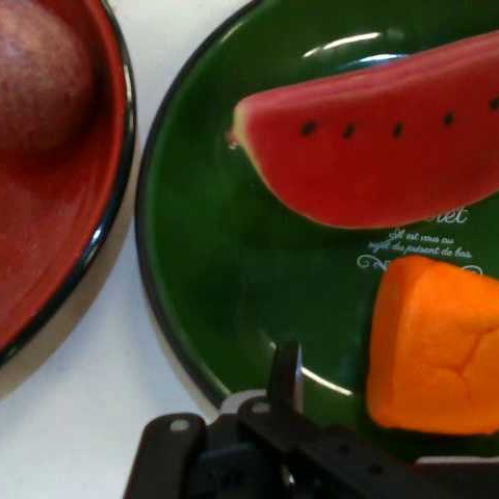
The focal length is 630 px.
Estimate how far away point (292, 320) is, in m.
0.262
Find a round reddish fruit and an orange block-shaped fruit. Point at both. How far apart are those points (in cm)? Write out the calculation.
Round reddish fruit: at (31, 73), depth ≈ 24.1 cm
Orange block-shaped fruit: at (452, 348), depth ≈ 20.7 cm
Offset in the image plane ≈ 18.3 cm
Depth offset = 24.1 - 20.7 = 3.4 cm
Distance = √(offset in the image plane² + depth offset²) = √(18.3² + 3.4²) = 18.6 cm
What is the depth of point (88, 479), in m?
0.246
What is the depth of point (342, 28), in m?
0.288
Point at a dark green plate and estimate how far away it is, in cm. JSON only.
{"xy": [251, 270], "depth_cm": 26.9}
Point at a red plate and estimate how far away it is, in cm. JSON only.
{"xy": [42, 230], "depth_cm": 27.3}
